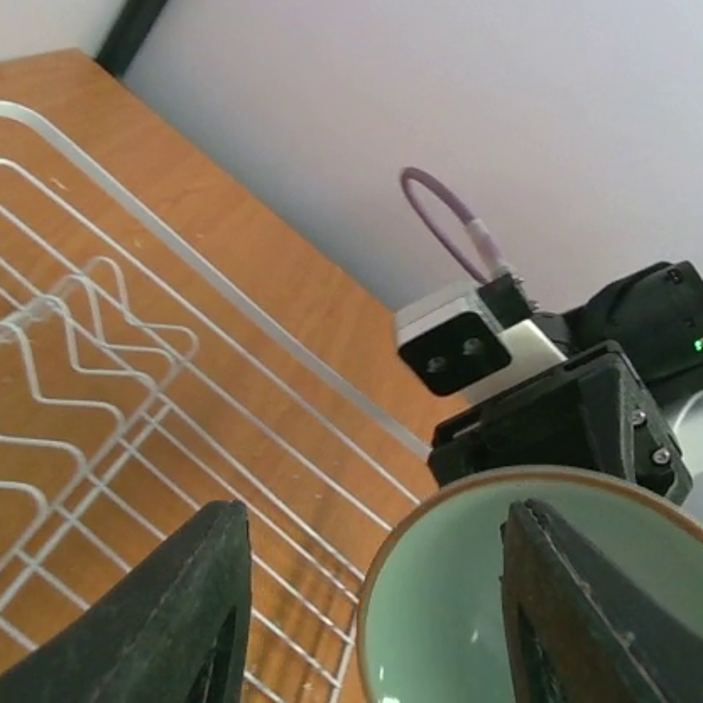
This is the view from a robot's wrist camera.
Horizontal and vertical move so the jaws point at the mug located at (409, 583)? Use meters. Positive means right and up.
Answer:
0.011, -0.088
Fingertips: closer than 0.21 m to the rack located at (38, 399)?
Answer:
No.
If the gripper moves 0.05 m in the direction it points, is it still short of the mug located at (409, 583), or not?
Answer:
Yes.
